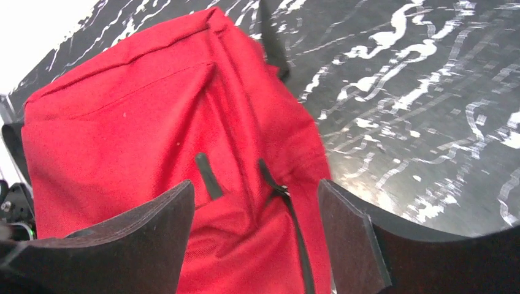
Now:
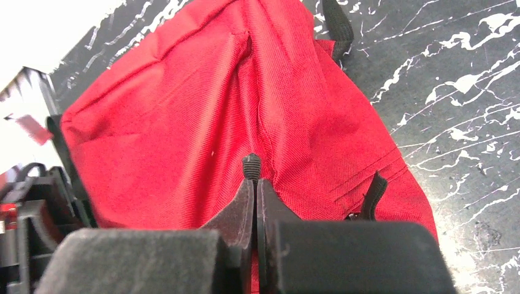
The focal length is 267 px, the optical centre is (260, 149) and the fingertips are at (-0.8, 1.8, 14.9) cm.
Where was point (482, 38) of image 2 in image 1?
[373, 50]
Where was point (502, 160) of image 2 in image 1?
[395, 140]
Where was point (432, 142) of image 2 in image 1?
[345, 130]
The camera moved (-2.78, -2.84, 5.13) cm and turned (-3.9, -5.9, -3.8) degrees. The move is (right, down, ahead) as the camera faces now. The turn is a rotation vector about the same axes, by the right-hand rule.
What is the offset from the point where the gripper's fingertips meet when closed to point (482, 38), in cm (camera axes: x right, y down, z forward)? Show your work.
In image 1: (373, 50)
Lens distortion: small
Without the rotation = (373, 50) rotated by (3.9, 5.9, 3.8) degrees = (418, 32)
Parallax in x = 418 - 482 = -64 px
Pixels from centre = 418 - 260 = 158 px
Depth = (focal length · move right - pixels from centre · move ahead) / parallax = (267 · (-2.78) - 158 · 5.13) / (-64) = (-742.26 - 810.54) / (-64) = -1552.8 / (-64) = 24.3 cm
Right of the camera ≈ 20.5 cm
Down from the camera ≈ -10.2 cm
Offset = (right, down, depth) - fingertips = (20.5, -10.2, 24.3) - (-0.8, 1.8, 14.9) = (21.3, -12.0, 9.4) cm
Between the fingers? no
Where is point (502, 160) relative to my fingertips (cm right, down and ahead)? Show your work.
In image 1: (395, 140)
Lens distortion: small
Without the rotation = (395, 140) rotated by (3.9, 5.9, 3.8) degrees = (433, 131)
Parallax in x = 433 - 502 = -69 px
Pixels from centre = 433 - 260 = 173 px
Depth = (focal length · move right - pixels from centre · move ahead) / parallax = (267 · (-2.78) - 173 · 5.13) / (-69) = (-742.26 - 887.49) / (-69) = -1629.75 / (-69) = 23.6 cm
Right of the camera ≈ 21.7 cm
Down from the camera ≈ 1.0 cm
Offset = (right, down, depth) - fingertips = (21.7, 1.0, 23.6) - (-0.8, 1.8, 14.9) = (22.5, -0.8, 8.7) cm
Between the fingers? no
